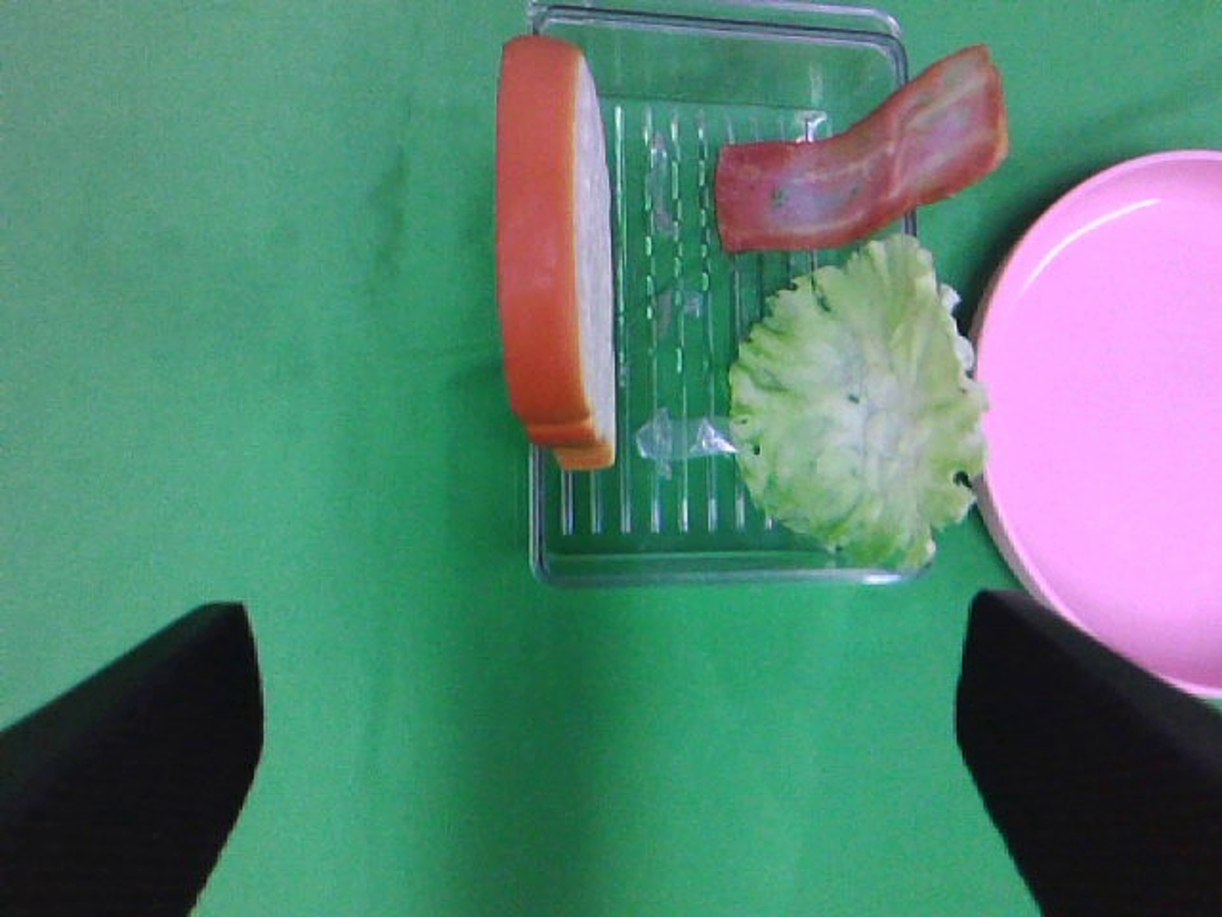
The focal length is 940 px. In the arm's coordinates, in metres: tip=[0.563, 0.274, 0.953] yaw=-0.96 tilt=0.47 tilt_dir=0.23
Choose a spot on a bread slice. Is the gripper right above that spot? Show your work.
Bread slice: at (554, 190)
Going straight down, the gripper lands at: (478, 547)
Error right in the image ≈ 0.006 m
Error up in the image ≈ 0.090 m
Image right, in the arm's axes = (cos(yaw), sin(yaw)) = (cos(-0.96), sin(-0.96)) = (0.574, -0.819)
Image up, in the arm's axes = (-sin(yaw), cos(yaw)) = (0.819, 0.574)
Move = error right × image right + error up × image up = 0.006 × (0.574, -0.819) + 0.090 × (0.819, 0.574) = (0.077, 0.047) m
Target = tip + move = (0.563, 0.274) + (0.077, 0.047) = (0.640, 0.321) m
Distance to move = √(0.077² + 0.047²) = 0.090 m
Lined up (within 0.02 m)? 0.090 ≥ 0.02, so no
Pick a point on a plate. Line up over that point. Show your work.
Plate: at (1096, 333)
Going straight down, the gripper lands at: (478, 547)
Error right in the image ≈ 0.247 m
Error up in the image ≈ 0.087 m
Image right, in the arm's axes = (cos(yaw), sin(yaw)) = (cos(-0.96), sin(-0.96)) = (0.574, -0.819)
Image up, in the arm's axes = (-sin(yaw), cos(yaw)) = (0.819, 0.574)
Move = error right × image right + error up × image up = 0.247 × (0.574, -0.819) + 0.087 × (0.819, 0.574) = (0.213, -0.152) m
Target = tip + move = (0.563, 0.274) + (0.213, -0.152) = (0.776, 0.122) m
Distance to move = √(0.213² + (-0.152)²) = 0.262 m
Lined up before moving (within 0.02 m)? 0.262 ≥ 0.02, so no
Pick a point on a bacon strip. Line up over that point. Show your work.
Bacon strip: at (791, 195)
Going straight down, the gripper lands at: (478, 547)
Error right in the image ≈ 0.119 m
Error up in the image ≈ 0.137 m
Image right, in the arm's axes = (cos(yaw), sin(yaw)) = (cos(-0.96), sin(-0.96)) = (0.574, -0.819)
Image up, in the arm's axes = (-sin(yaw), cos(yaw)) = (0.819, 0.574)
Move = error right × image right + error up × image up = 0.119 × (0.574, -0.819) + 0.137 × (0.819, 0.574) = (0.181, -0.019) m
Target = tip + move = (0.563, 0.274) + (0.181, -0.019) = (0.744, 0.255) m
Distance to move = √(0.181² + (-0.019)²) = 0.182 m
Lined up before moving (within 0.02 m)? 0.182 ≥ 0.02, so no
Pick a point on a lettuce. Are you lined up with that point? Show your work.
Lettuce: at (854, 396)
Going straight down, the gripper lands at: (478, 547)
Error right in the image ≈ 0.138 m
Error up in the image ≈ 0.057 m
Image right, in the arm's axes = (cos(yaw), sin(yaw)) = (cos(-0.96), sin(-0.96)) = (0.574, -0.819)
Image up, in the arm's axes = (-sin(yaw), cos(yaw)) = (0.819, 0.574)
Move = error right × image right + error up × image up = 0.138 × (0.574, -0.819) + 0.057 × (0.819, 0.574) = (0.126, -0.080) m
Target = tip + move = (0.563, 0.274) + (0.126, -0.080) = (0.689, 0.194) m
Distance to move = √(0.126² + (-0.080)²) = 0.149 m
Lined up (within 0.02 m)? 0.149 ≥ 0.02, so no
